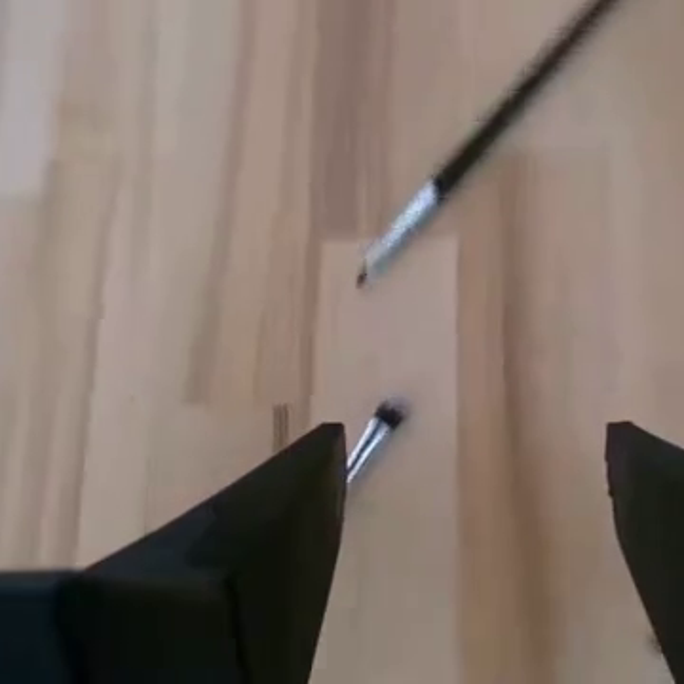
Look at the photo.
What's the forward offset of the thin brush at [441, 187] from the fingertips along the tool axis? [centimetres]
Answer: Approximately 9.7 centimetres.
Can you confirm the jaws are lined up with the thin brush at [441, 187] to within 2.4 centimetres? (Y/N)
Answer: N.
